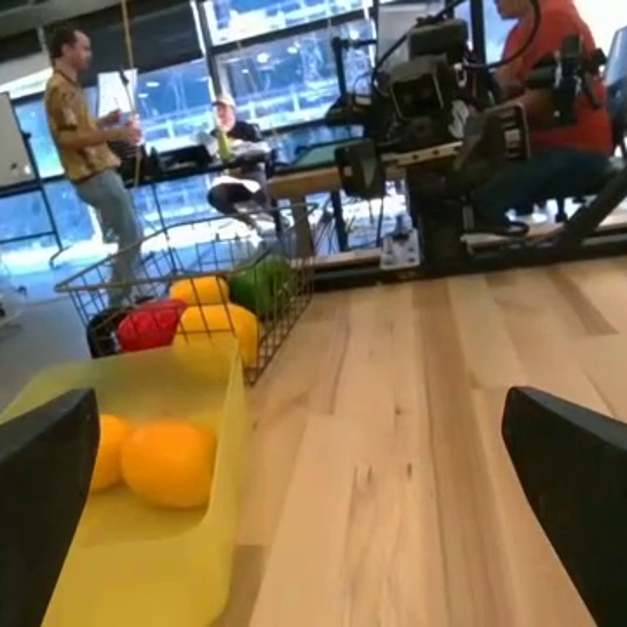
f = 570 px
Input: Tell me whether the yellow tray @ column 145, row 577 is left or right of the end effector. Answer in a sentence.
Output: Aligning the TCP with the yellow tray @ column 145, row 577 requires a shift to the left.
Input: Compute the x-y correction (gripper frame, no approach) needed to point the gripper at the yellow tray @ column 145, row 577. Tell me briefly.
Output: Move 0.061 meters to the left and 0.155 meters down.
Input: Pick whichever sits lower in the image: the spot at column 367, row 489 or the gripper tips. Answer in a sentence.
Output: In the image, the spot at column 367, row 489 appears lower than the gripper tips.
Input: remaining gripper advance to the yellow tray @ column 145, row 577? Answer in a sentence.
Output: Along where the gripper points, the separation between its tips and the yellow tray @ column 145, row 577 is 0.117 meters.
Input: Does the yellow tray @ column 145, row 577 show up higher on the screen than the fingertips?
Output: No.
